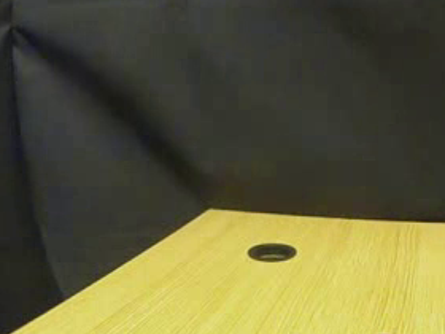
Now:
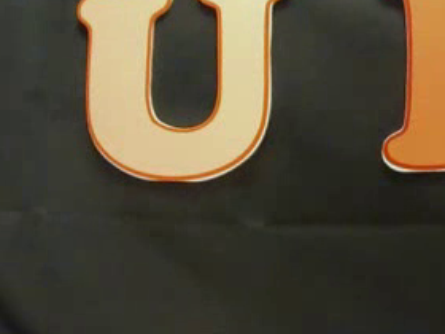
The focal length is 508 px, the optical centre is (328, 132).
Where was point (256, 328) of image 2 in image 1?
[441, 116]
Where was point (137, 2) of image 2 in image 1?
out of view
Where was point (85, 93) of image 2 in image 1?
out of view
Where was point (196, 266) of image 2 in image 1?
[379, 44]
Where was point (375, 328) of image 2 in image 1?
out of view
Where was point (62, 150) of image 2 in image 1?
out of view
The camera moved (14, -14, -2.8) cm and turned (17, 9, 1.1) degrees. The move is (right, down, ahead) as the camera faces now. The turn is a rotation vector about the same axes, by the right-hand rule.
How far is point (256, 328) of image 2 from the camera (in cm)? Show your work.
Same point in image 1: (441, 116)
Lens distortion: too large to triangulate
Depth by eye ≈ 63.0 cm
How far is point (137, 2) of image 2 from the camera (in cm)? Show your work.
Same point in image 1: out of view, so can't triangulate
Depth by eye ≈ 68.4 cm
